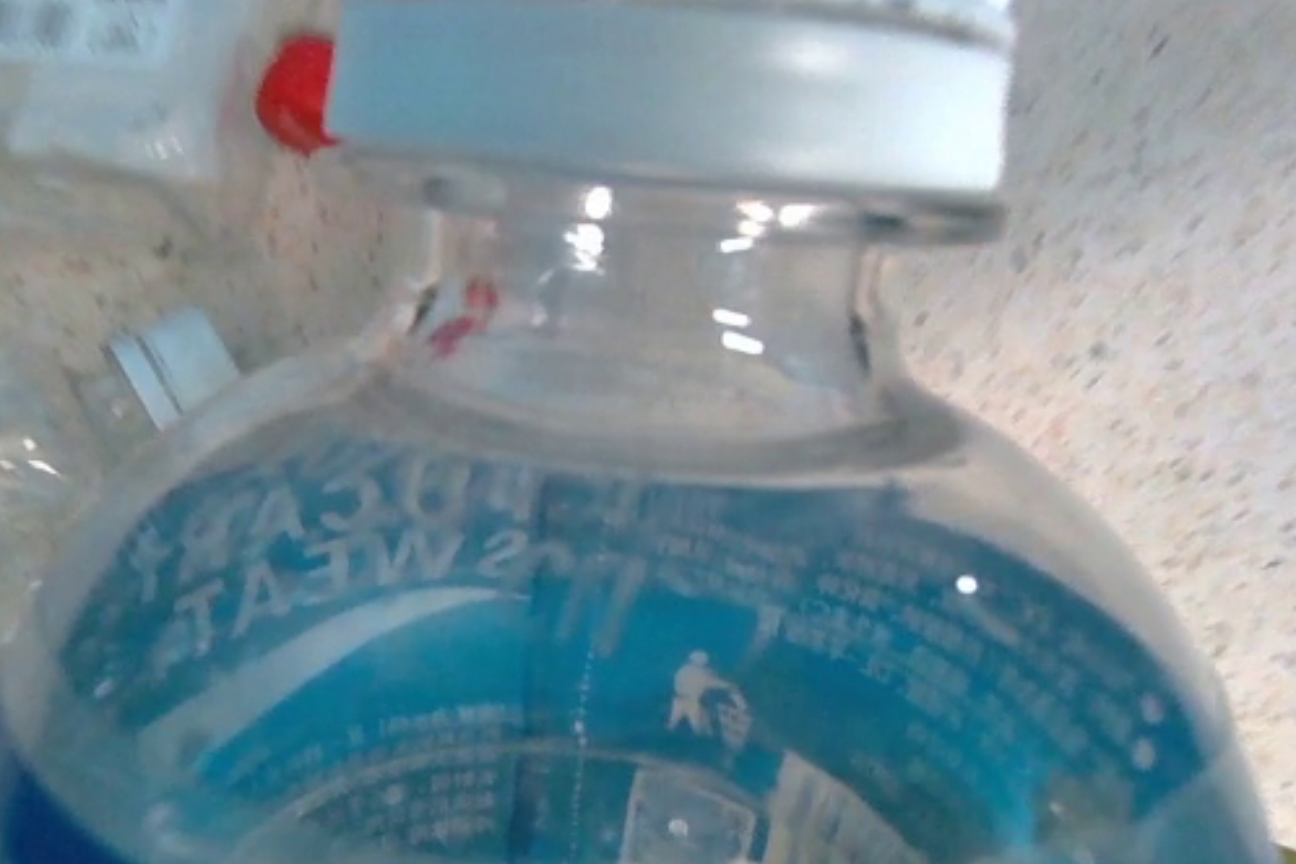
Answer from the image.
<question>In a coordinate system for this image where y increases upward, would the red cap at (292, 100) get a higher y value than the white cap at (175, 365)?</question>
<answer>yes</answer>
<question>A scan reads the image's pixels row by row starting from the top. Which does it reach first, the red cap at (292, 100) or the white cap at (175, 365)?</question>
<answer>the red cap</answer>
<question>If the photo were rotated 360 degrees, which side would the white cap at (175, 365) end up on, right or left?</question>
<answer>left</answer>
